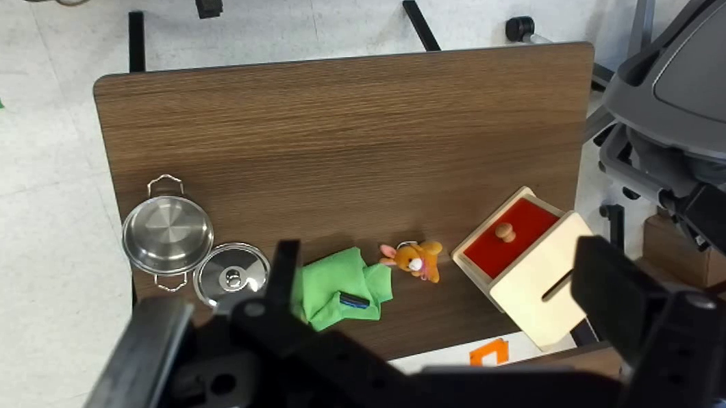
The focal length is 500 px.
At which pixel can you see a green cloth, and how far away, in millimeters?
(342, 286), 661 millimeters

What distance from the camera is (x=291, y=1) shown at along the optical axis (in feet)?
4.03

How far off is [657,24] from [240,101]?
1459 mm

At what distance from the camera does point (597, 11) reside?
145.9 centimetres

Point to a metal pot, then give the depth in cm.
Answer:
(168, 235), 60.5 cm

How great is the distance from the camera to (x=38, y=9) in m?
1.09

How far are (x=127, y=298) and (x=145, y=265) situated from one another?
3.001ft

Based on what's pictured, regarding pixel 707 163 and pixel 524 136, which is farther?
pixel 707 163

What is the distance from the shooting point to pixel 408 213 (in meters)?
0.69

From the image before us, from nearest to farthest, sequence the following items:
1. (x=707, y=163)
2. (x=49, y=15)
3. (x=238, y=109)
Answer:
(x=238, y=109) < (x=707, y=163) < (x=49, y=15)

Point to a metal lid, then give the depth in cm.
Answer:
(232, 274), 64.3 cm

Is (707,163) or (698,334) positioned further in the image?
(707,163)

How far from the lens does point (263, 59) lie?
1260 mm

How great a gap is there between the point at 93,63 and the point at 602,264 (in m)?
1.27

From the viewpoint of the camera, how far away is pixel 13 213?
1.21 metres

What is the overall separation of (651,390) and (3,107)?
4.528ft

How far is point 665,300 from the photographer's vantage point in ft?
0.38

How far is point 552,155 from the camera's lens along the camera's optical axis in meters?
0.72

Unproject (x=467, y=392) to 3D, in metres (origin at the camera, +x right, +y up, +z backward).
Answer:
(0.019, -0.034, -0.090)

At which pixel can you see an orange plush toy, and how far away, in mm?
(416, 259), 678 mm

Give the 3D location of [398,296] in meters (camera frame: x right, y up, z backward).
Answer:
(0.052, -0.134, -0.731)
